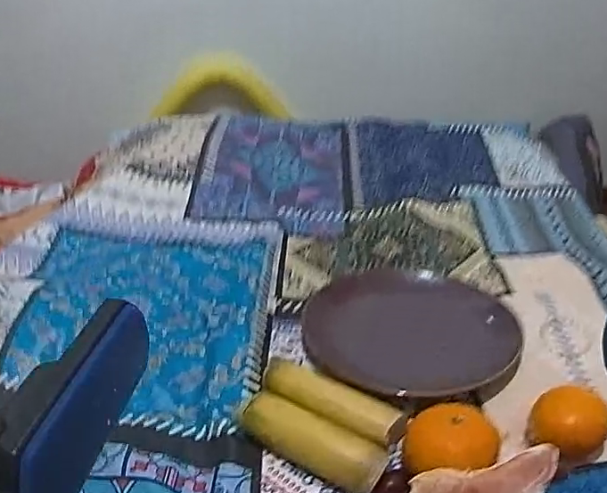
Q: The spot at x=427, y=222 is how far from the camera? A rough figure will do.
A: 66 centimeters
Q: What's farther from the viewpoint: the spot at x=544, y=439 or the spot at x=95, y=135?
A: The spot at x=95, y=135
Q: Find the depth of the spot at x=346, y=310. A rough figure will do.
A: 51 centimeters
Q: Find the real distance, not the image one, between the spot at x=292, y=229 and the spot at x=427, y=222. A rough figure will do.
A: 16 centimeters
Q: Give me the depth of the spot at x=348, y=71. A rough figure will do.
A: 151 centimeters
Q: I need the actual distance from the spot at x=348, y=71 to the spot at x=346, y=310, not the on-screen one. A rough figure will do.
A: 115 centimeters
